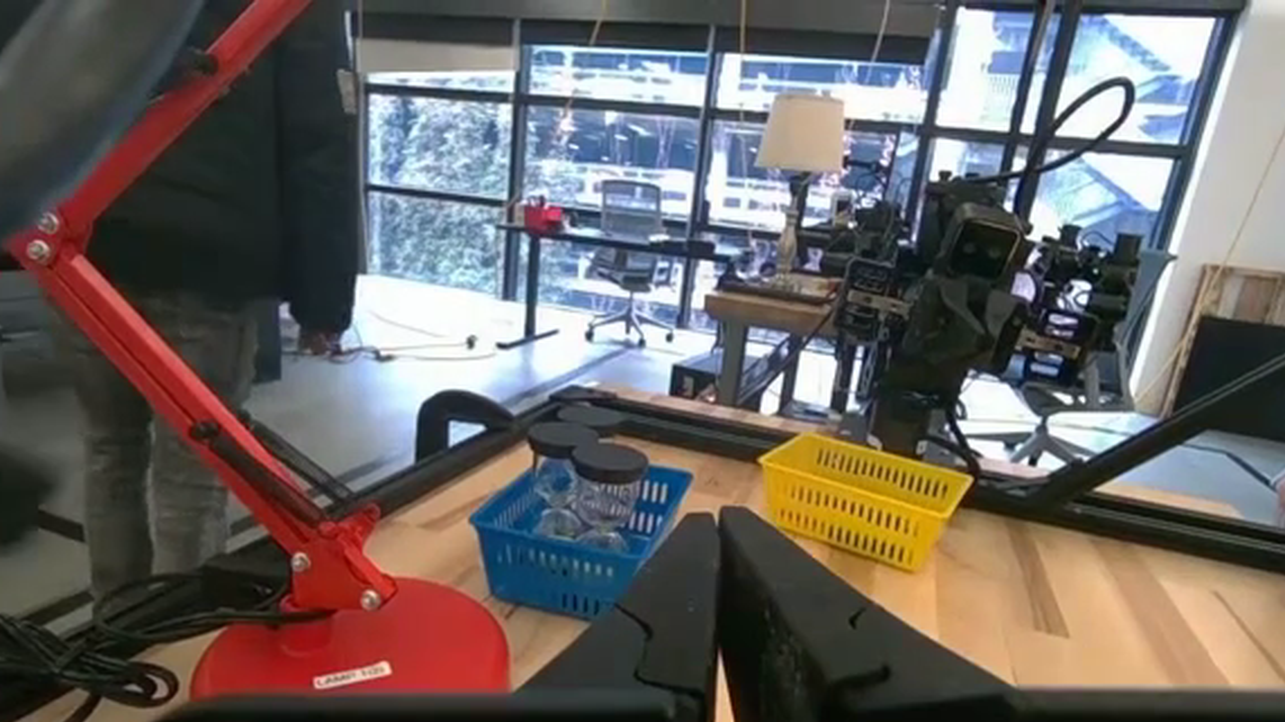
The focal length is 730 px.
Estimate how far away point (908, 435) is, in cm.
70.2
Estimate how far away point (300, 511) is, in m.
0.335
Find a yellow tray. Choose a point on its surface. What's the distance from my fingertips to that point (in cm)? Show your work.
Where the fingertips would meet: at (723, 539), depth ≈ 11.0 cm
Yellow tray: at (867, 502), depth ≈ 55.8 cm
Ahead = object depth - fingertip depth = 55.8 - 11.0 = 44.8 cm
Right of the fingertips ≈ 15.2 cm
Down from the fingertips ≈ 5.0 cm
Straight-line distance = sqrt(ahead^2 + right^2 + down^2) = sqrt(44.8^2 + 15.2^2 + 5.0^2) = 47.6 cm
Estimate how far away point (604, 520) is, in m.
0.451
